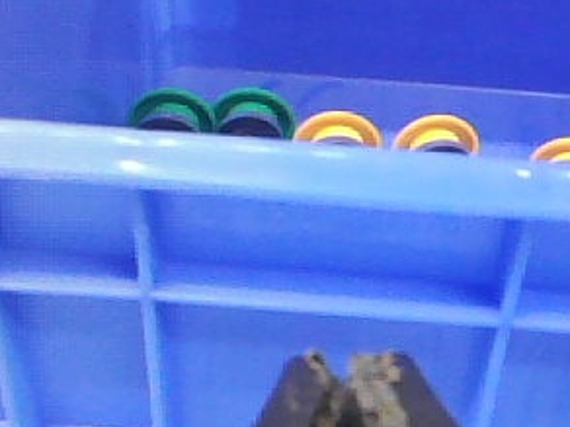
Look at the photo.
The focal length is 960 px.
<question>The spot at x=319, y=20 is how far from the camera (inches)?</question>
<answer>approximately 18.6 in</answer>
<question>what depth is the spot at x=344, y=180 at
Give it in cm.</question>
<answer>approximately 15.1 cm</answer>
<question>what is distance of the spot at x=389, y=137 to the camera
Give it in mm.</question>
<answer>approximately 451 mm</answer>
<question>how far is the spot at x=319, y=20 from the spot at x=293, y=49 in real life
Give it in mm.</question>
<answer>approximately 21 mm</answer>
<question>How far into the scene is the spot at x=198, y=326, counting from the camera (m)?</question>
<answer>approximately 0.178 m</answer>
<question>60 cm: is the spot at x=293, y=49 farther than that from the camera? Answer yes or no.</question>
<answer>no</answer>
